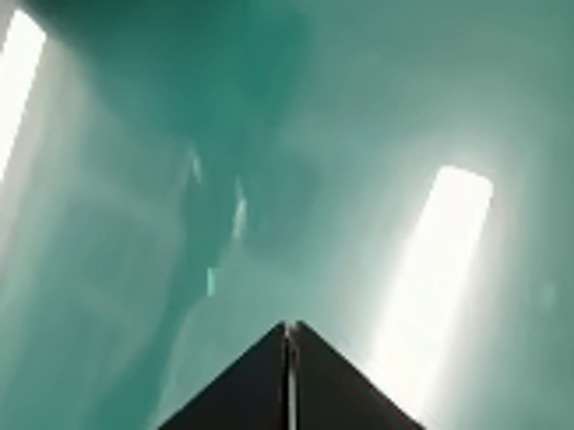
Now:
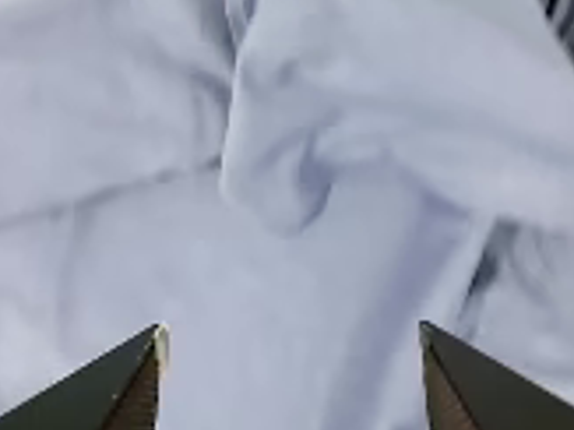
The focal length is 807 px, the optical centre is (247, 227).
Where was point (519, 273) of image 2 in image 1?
out of view
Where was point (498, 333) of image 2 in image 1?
out of view
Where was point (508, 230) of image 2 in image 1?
out of view
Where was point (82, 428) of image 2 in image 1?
on the gripper
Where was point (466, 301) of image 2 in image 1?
out of view
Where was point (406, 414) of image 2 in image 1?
out of view
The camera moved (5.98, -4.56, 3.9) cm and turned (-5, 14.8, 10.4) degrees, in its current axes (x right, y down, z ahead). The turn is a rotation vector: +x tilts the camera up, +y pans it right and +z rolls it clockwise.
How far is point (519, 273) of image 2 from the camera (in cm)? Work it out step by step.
Match in image 1: out of view, so can't triangulate
Depth ≈ 38.5 cm
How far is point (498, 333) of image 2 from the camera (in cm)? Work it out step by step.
Match in image 1: out of view, so can't triangulate
Depth ≈ 39.2 cm
